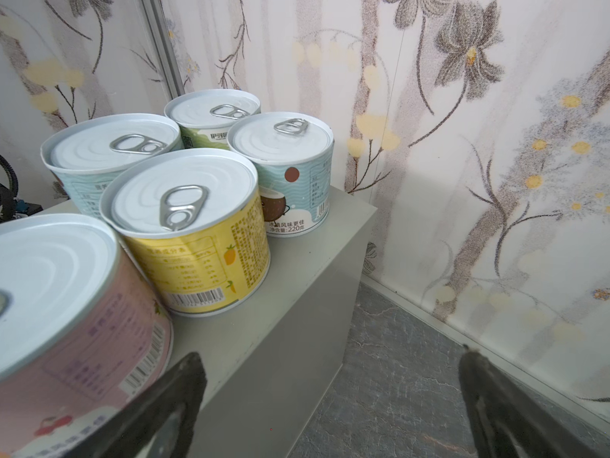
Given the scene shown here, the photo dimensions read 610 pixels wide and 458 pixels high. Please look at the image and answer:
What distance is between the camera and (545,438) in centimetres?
5.6

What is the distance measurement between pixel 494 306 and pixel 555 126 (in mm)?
312

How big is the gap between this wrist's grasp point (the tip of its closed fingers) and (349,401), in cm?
41.1

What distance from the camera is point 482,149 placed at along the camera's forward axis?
350 mm

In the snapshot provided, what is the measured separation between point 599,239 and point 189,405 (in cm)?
48.9

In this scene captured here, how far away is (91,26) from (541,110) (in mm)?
837

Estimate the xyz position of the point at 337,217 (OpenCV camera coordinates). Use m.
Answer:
(0.029, -0.010, 0.218)

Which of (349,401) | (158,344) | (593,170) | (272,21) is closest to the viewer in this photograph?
(158,344)

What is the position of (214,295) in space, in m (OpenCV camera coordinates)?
(-0.049, 0.034, 0.150)

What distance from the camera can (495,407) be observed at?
71 mm

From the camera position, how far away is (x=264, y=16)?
1.545ft

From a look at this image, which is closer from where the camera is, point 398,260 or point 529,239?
point 529,239

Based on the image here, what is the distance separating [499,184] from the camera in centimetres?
35.8

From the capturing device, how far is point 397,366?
1.539 ft

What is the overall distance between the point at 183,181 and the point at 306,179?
0.073 meters

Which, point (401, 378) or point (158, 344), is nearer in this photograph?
point (158, 344)

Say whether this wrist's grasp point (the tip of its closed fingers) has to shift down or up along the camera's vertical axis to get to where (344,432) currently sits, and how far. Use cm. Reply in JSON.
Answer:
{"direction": "down", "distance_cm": 24.8}

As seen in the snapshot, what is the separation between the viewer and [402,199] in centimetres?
47.8

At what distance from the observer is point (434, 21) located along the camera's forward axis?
0.315m

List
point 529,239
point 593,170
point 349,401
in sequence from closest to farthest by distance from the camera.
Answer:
1. point 593,170
2. point 529,239
3. point 349,401

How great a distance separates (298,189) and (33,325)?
0.128m

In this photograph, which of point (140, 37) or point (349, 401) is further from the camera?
point (140, 37)

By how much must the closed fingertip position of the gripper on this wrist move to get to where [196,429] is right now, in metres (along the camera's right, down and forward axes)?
(-0.059, 0.042, 0.036)

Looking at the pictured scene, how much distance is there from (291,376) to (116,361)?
0.497 ft

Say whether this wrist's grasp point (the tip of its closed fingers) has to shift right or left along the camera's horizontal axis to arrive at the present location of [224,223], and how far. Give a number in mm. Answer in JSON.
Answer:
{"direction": "left", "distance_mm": 46}

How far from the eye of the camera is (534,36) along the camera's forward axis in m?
0.261

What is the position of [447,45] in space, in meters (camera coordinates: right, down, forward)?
(0.189, -0.228, 0.319)
